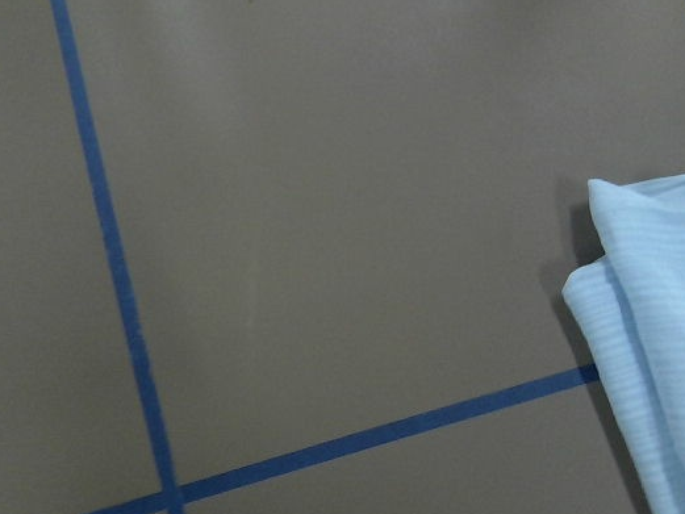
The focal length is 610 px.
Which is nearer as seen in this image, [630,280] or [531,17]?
[630,280]

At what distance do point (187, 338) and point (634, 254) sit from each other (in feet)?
0.884

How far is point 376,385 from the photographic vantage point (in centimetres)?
35.3

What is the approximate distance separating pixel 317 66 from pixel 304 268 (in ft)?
0.441

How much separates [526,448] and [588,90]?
227 millimetres

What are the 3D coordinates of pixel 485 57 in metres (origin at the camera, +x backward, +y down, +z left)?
(-0.398, -0.130, -0.093)

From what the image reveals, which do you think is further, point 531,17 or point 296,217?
point 531,17

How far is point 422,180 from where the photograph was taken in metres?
0.380

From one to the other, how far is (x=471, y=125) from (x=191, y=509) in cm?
28.3

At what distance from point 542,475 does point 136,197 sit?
29.1 cm

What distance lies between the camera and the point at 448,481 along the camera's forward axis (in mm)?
340

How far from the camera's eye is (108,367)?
35.9 cm

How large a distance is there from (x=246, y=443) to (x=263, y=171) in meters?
0.164

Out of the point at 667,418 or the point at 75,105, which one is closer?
the point at 667,418

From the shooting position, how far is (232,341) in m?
0.361

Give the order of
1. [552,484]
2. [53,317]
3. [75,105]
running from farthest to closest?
1. [75,105]
2. [53,317]
3. [552,484]

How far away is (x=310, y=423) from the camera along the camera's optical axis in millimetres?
349

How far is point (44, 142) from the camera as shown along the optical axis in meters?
0.392

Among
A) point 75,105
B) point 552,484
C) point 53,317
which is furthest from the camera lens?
point 75,105

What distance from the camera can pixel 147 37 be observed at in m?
0.406

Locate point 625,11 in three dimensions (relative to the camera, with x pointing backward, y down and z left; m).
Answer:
(-0.404, -0.162, -0.186)

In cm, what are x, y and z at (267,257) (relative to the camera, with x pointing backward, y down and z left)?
(-37.1, 0.0, 4.5)

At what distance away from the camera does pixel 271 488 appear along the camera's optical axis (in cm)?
34.2
